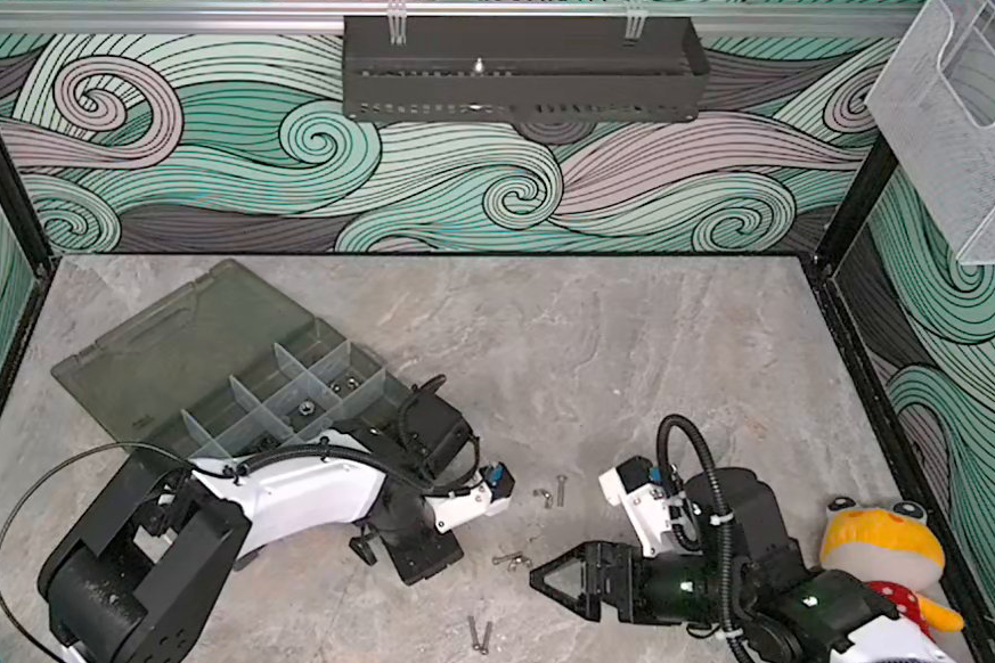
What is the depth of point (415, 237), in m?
1.266
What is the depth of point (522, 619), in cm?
89.1
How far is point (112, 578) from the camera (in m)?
0.506
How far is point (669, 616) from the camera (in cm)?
70.9
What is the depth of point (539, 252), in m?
1.259
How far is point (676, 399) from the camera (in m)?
1.074
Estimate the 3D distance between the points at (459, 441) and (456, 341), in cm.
35.8
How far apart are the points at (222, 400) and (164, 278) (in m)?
0.265
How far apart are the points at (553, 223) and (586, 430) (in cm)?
34.7
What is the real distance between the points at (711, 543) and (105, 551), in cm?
45.7
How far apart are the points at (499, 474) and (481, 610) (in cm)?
16.7
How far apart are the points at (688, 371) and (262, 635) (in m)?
0.636
